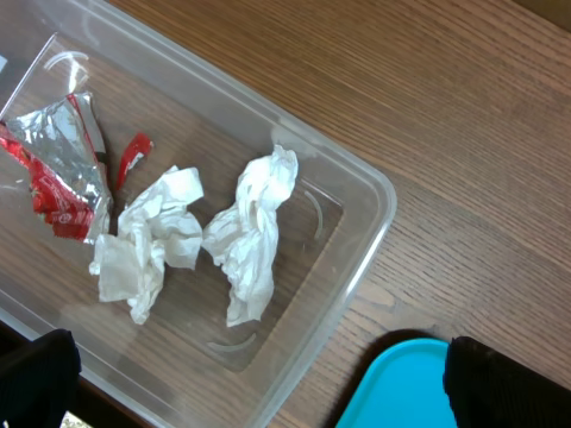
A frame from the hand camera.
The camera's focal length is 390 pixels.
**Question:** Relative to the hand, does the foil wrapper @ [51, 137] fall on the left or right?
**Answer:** left

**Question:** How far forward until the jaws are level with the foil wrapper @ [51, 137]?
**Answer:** about 9.2 in

